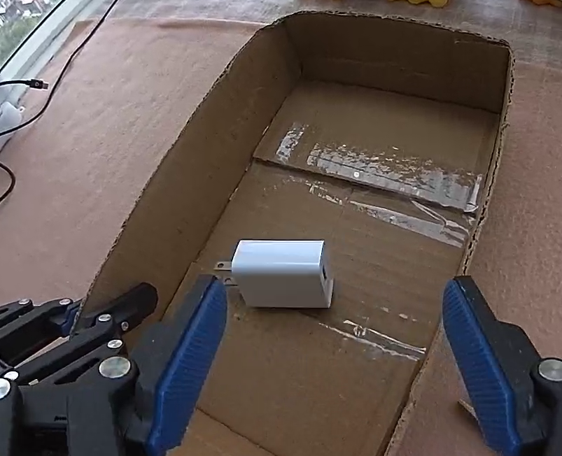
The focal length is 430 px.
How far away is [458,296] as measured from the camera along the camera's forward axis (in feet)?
0.33

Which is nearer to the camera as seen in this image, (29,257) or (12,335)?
(12,335)

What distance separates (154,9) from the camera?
464 mm

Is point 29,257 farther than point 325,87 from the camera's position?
Yes

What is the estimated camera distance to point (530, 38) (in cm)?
26.9

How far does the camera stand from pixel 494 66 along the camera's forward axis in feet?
0.70

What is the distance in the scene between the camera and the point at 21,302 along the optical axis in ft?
0.71

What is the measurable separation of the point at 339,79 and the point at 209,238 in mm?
143

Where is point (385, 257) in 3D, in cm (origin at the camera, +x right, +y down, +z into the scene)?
(5.7, 1.7, 23.5)

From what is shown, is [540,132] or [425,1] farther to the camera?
[425,1]

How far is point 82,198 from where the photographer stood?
13.73 inches

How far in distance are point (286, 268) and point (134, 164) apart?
0.19m

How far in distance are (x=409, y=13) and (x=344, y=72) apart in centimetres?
10.2

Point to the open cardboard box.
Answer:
[486,166]

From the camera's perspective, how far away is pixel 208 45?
1.256 ft

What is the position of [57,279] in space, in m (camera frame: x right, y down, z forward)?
(-0.183, 0.046, 0.320)

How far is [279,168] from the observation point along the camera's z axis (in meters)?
0.28

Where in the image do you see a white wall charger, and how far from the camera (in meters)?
(283, 273), 0.215 meters

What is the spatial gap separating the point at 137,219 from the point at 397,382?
0.534ft
